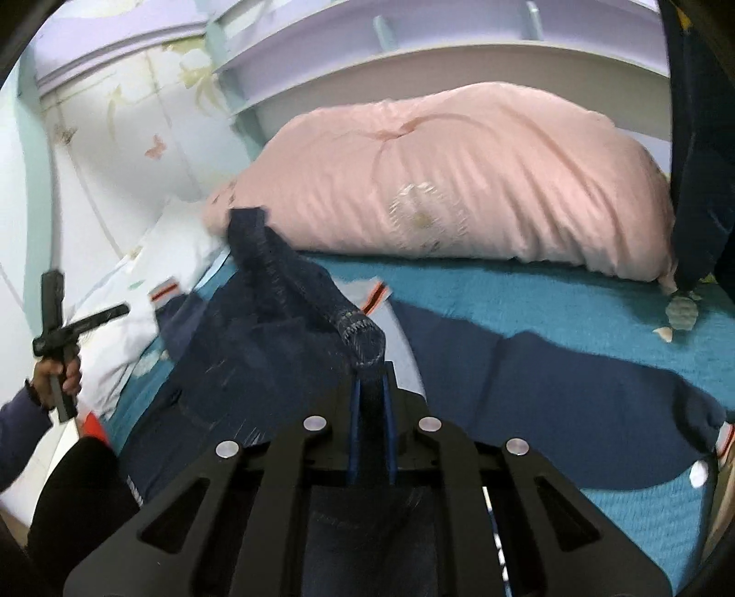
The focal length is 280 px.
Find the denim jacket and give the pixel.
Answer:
[257, 340]

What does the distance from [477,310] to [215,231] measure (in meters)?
0.635

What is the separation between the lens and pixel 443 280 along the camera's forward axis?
0.449m

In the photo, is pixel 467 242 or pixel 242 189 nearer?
pixel 467 242

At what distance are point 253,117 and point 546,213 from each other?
124.4 cm

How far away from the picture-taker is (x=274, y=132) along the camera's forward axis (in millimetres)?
1070

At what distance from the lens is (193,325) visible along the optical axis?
19.36 inches

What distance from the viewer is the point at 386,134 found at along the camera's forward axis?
46.4cm

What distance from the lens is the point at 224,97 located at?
894 mm

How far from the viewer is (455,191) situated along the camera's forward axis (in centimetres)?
35.8

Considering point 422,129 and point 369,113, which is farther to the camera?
point 369,113

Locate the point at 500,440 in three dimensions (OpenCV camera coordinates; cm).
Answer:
(13.5, 14.4, 24.0)

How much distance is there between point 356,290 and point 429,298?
0.117m

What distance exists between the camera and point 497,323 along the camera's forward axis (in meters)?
0.365

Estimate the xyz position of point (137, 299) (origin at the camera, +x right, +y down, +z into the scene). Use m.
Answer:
(-0.574, 0.000, 0.531)

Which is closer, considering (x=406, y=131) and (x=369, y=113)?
(x=406, y=131)

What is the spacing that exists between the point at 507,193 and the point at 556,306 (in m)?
0.178

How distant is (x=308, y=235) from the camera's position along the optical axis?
51.4cm
